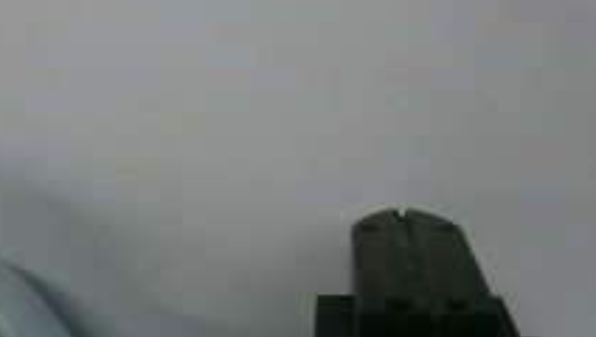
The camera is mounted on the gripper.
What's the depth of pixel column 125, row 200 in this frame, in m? 0.122 meters.
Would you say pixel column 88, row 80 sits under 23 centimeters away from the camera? Yes.
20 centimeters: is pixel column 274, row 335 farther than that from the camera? No.
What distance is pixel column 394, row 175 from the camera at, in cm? 12.3 centimeters.
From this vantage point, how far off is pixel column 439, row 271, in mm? 83 millimeters.
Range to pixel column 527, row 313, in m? 0.120 meters.
